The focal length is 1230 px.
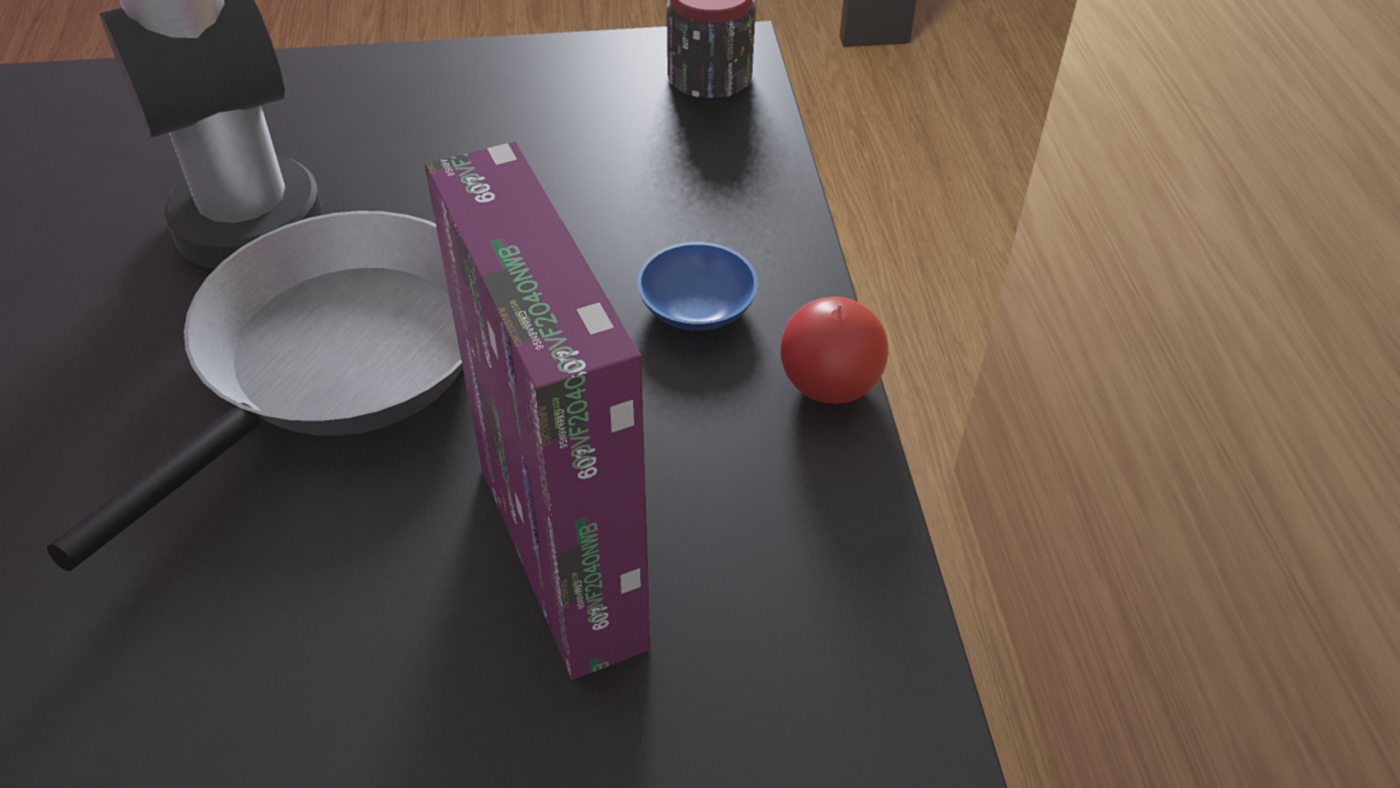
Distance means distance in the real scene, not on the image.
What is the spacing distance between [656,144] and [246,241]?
39.4 centimetres

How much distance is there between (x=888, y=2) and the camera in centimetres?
280.7

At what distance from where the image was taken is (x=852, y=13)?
2.817 m

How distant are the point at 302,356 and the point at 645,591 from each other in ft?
1.308

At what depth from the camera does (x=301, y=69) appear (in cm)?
128.3

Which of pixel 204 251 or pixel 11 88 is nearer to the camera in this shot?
pixel 204 251

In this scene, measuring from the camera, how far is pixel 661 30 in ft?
4.407

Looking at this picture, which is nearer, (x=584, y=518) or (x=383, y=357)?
(x=584, y=518)

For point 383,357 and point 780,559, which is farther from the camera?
point 383,357

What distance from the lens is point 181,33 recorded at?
0.934 metres

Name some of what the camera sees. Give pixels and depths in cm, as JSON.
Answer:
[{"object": "pan", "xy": [304, 347], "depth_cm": 100.5}]

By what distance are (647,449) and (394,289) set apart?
281 mm

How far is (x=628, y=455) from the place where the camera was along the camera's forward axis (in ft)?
2.190

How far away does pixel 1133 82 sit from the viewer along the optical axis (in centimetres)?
128.2

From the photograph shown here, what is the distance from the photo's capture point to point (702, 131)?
1.219 metres

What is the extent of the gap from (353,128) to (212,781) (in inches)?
26.74

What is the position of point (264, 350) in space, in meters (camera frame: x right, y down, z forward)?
(-0.355, -0.035, 1.003)

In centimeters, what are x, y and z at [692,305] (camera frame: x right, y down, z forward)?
(-0.6, -7.5, 104.5)
